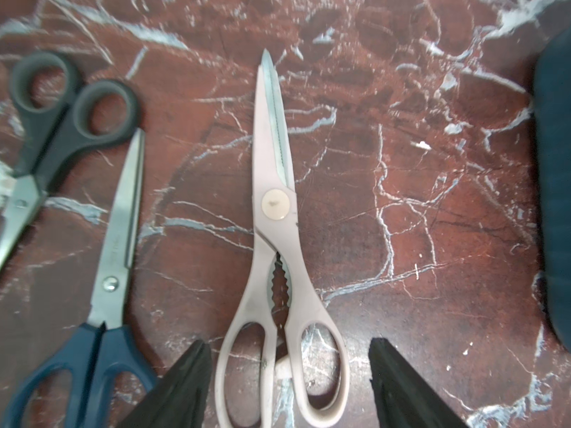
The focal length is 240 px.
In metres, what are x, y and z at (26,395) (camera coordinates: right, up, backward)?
(-0.124, -0.081, -0.117)

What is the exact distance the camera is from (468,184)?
0.535 ft

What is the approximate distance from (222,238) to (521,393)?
0.719 feet

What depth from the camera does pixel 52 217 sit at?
0.427 ft

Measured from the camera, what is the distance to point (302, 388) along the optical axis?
13.7cm

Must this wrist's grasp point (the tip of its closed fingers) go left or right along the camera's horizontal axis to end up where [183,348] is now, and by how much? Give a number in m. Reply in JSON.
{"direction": "left", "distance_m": 0.058}

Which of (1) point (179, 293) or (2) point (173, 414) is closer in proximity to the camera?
(2) point (173, 414)

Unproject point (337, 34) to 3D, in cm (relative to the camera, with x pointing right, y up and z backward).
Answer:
(3.5, 11.2, -15.8)

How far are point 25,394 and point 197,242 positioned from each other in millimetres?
101

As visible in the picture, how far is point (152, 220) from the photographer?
0.446ft

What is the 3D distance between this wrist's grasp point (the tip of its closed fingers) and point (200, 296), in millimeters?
64

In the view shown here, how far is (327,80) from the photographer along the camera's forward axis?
0.508ft

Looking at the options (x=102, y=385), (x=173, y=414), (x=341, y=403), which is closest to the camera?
(x=173, y=414)

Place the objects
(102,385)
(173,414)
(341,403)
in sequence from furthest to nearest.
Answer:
(341,403), (102,385), (173,414)

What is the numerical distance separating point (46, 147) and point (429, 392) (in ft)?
0.62

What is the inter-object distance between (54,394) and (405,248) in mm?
209

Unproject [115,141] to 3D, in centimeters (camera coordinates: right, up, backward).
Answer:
(-9.1, 3.7, -13.1)

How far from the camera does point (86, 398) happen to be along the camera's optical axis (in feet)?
0.39

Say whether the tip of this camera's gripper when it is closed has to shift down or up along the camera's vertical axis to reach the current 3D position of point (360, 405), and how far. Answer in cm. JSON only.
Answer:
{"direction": "down", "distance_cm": 5.8}

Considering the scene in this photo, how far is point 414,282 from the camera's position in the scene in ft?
0.50

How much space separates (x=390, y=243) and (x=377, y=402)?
0.286ft

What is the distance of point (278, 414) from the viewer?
0.450 ft

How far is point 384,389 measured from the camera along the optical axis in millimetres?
80

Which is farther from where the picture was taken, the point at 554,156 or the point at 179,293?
the point at 554,156

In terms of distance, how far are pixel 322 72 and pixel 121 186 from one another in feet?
0.45

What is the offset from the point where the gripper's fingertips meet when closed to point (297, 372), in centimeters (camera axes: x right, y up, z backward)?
(0.5, -3.6, -4.4)

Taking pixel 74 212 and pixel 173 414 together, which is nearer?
pixel 173 414
